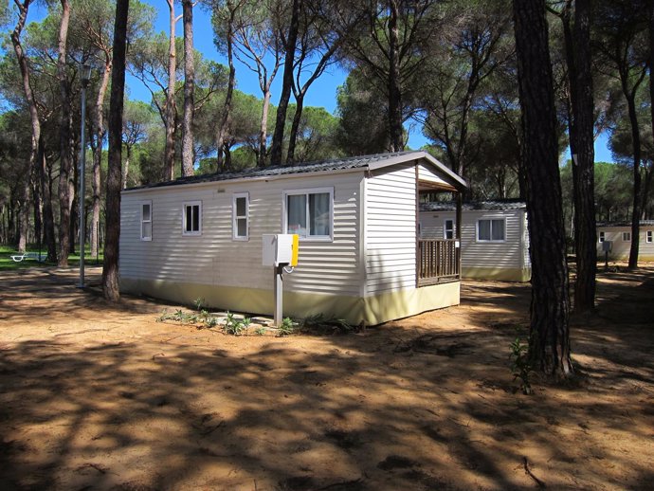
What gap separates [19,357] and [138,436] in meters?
2.94

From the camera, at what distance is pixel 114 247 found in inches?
393

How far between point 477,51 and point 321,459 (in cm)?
1965

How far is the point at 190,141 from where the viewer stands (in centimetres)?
1658

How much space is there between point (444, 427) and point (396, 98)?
13.2m

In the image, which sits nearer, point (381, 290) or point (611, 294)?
point (381, 290)

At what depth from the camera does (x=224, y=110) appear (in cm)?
2378

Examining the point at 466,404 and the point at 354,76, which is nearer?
the point at 466,404

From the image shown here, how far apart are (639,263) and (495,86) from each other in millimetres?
15135

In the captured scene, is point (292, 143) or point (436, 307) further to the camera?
point (292, 143)

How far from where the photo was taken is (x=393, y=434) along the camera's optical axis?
350cm

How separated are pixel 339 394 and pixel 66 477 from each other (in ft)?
7.65

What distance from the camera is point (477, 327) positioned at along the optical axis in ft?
26.5

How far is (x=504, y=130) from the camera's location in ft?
80.5

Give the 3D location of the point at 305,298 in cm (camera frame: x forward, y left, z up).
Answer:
(848, 37, -92)

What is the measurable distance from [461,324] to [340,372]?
379 centimetres

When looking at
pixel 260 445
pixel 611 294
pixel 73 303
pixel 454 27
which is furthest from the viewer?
pixel 454 27

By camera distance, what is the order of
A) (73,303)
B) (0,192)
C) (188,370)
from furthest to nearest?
(0,192) > (73,303) > (188,370)

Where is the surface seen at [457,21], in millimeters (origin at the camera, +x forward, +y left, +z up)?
(16406, -4407, 7580)

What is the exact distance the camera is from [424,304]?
9.53m

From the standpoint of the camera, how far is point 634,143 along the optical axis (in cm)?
2008

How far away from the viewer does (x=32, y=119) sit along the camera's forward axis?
67.4 ft

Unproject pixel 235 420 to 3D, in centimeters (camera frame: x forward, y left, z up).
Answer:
(368, 69, -133)
